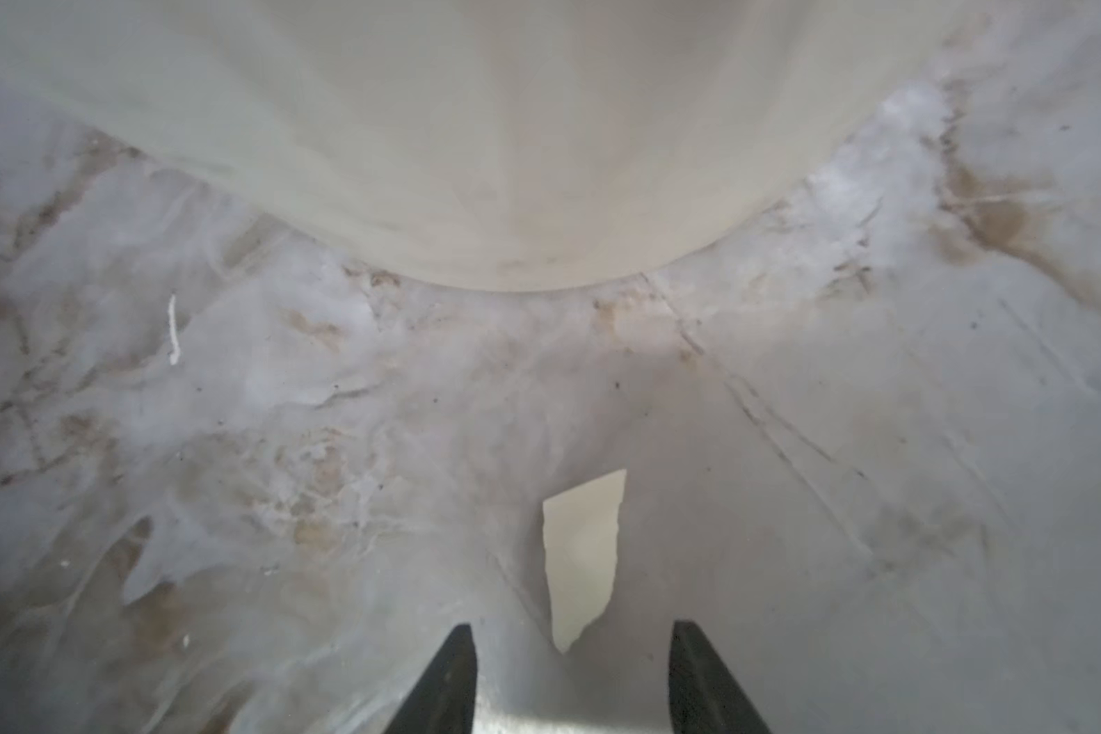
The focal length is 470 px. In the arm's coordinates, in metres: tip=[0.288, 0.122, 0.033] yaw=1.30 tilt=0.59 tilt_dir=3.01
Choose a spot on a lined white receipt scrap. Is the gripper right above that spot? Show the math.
Lined white receipt scrap: pixel (579, 511)
Going straight down, the gripper lands at: (585, 615)
Gap right in the image ~ -0.001 m
Gap up in the image ~ 0.023 m
Image right, in the arm's axes = (cos(yaw), sin(yaw)) = (cos(1.30), sin(1.30)) = (0.267, 0.964)
Image up, in the arm's axes = (-sin(yaw), cos(yaw)) = (-0.964, 0.267)
Move = gap right * image right + gap up * image up = -0.001 * (0.267, 0.964) + 0.023 * (-0.964, 0.267) = (-0.022, 0.005) m
Goal = tip + move = (0.288, 0.122) + (-0.022, 0.005) = (0.266, 0.127) m
Distance to move = sqrt((-0.022)**2 + 0.005**2) = 0.023 m
Lined up (within 0.02 m)? 0.023 >= 0.02, so no
